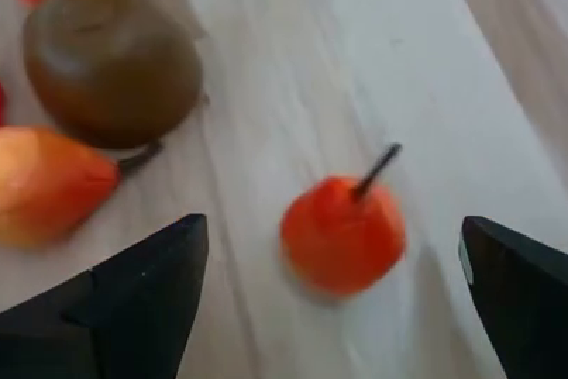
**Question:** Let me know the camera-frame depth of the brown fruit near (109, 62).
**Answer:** The depth is 12.2 centimetres.

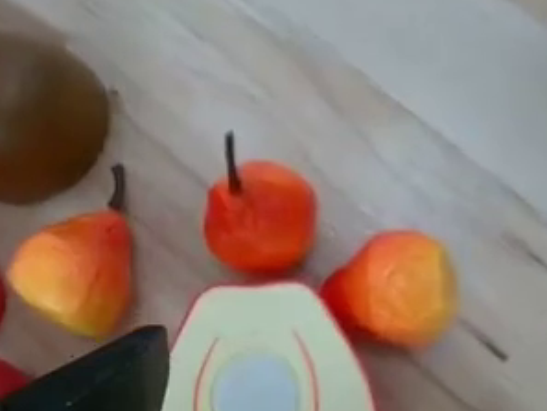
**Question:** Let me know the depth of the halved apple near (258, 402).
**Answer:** The depth is 13.9 centimetres.

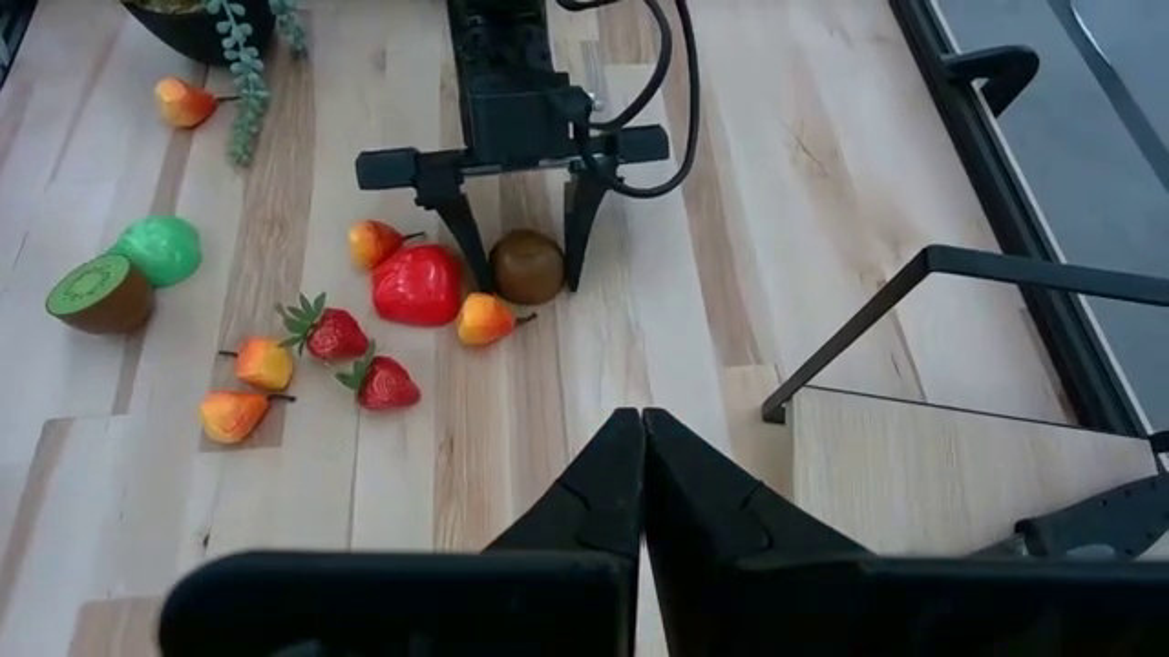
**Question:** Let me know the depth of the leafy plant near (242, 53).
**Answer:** The depth is 42.1 centimetres.

